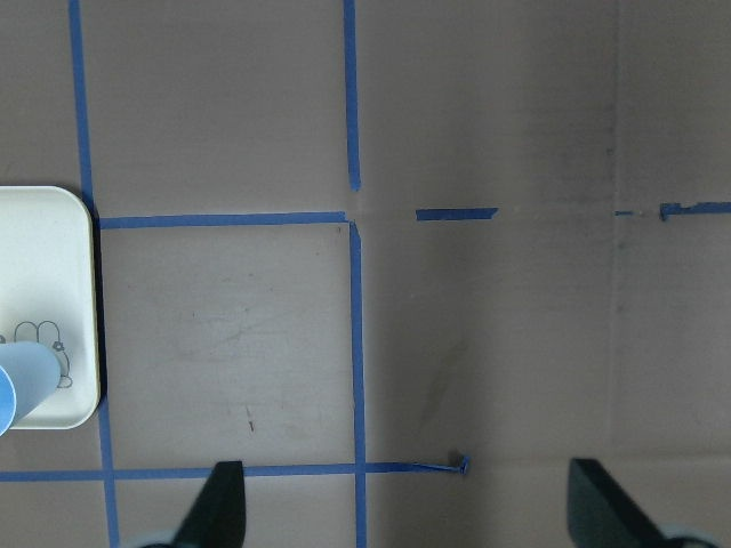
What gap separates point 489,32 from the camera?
1.531 feet

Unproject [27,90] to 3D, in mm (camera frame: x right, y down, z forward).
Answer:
(-305, -163, 468)

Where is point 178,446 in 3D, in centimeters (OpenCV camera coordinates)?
(-18.3, 16.6, 50.3)

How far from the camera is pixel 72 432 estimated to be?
50.0 cm

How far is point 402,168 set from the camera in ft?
1.569

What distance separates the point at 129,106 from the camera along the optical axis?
47.0cm

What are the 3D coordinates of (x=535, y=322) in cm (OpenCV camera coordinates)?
(15.4, 4.6, 49.4)

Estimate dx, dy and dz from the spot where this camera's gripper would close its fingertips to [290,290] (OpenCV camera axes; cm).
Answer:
(-8.5, -4.3, 32.8)

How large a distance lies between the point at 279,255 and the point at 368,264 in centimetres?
8.2

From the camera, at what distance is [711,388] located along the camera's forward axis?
50.3 cm

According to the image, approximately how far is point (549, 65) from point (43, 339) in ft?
1.717

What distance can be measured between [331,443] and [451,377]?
131 millimetres

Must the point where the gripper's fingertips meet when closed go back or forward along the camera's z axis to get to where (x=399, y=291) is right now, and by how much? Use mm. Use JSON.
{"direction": "forward", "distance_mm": 329}

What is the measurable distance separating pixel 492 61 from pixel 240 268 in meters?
0.294

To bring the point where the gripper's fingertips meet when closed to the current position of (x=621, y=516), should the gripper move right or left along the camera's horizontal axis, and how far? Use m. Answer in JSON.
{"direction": "right", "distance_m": 0.043}

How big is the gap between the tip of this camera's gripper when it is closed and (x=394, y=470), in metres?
0.372

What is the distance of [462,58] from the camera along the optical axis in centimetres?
46.9

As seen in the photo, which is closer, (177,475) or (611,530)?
(611,530)

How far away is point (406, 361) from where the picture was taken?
497 millimetres

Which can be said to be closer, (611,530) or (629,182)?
(611,530)

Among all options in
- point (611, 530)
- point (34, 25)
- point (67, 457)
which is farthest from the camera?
point (67, 457)

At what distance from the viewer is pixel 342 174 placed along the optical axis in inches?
18.83

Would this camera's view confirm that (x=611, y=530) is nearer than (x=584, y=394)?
Yes

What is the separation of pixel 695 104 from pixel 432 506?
1.465 feet

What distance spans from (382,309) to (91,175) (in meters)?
0.290

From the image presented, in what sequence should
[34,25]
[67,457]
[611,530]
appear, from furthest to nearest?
[67,457] > [34,25] > [611,530]

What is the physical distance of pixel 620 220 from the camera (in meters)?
0.485
